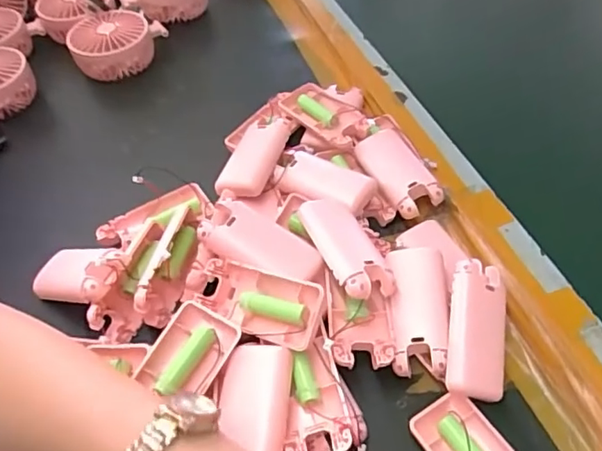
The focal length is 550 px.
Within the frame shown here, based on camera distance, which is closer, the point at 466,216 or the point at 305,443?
the point at 305,443

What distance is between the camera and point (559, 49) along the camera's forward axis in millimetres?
842

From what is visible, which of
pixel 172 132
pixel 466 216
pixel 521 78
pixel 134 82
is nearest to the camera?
pixel 466 216

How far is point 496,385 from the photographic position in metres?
0.367

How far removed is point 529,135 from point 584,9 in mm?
228

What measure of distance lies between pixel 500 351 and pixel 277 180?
23.1cm

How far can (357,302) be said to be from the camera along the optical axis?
1.289 ft

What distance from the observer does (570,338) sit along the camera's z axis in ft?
1.245

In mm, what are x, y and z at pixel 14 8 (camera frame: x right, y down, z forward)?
(-344, -260, 684)

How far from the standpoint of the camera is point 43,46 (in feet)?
2.221

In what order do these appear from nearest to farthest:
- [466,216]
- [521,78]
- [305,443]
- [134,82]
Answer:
[305,443]
[466,216]
[134,82]
[521,78]

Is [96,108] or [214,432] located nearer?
[214,432]

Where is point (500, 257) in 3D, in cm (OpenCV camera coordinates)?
(15.9, 2.5, 43.4)

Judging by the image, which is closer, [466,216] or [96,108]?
[466,216]

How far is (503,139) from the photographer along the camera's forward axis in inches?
38.58

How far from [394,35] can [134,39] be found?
49.5 centimetres

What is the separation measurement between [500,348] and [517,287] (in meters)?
0.057

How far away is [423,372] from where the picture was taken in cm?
39.3

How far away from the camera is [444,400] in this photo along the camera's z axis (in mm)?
365

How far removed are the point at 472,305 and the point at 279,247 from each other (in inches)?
5.71

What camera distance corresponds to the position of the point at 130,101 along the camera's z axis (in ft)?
2.110

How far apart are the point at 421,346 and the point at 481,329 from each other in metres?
0.043

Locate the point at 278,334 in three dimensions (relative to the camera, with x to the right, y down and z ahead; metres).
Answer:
(-0.015, 0.073, 0.373)
